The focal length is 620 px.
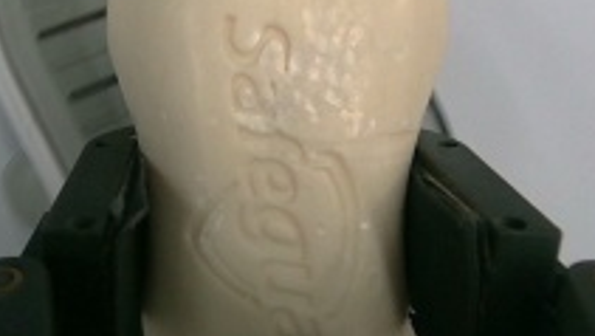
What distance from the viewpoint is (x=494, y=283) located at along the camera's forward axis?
0.072 metres

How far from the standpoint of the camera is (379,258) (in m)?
0.082

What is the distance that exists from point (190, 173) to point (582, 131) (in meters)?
0.188

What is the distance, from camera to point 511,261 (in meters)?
0.071

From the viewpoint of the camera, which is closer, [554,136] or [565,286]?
[565,286]

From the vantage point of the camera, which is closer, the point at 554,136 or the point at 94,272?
the point at 94,272

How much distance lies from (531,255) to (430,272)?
1.4cm

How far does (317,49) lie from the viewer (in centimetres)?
7.3

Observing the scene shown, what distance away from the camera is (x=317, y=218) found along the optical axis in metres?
0.077

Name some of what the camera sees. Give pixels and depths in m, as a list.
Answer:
- cream soap (277,184): 0.075 m

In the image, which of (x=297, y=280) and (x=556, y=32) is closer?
(x=297, y=280)

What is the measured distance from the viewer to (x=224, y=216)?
75mm

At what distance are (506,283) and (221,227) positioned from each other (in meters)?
0.033

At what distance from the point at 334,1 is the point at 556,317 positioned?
0.043 meters

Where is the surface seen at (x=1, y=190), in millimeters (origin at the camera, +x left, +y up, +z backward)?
(86, -7, -169)

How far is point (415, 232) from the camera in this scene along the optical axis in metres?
0.085

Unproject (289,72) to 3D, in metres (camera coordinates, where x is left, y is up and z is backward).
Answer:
(0.001, 0.011, -0.073)

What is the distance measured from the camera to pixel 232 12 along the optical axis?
7.1cm
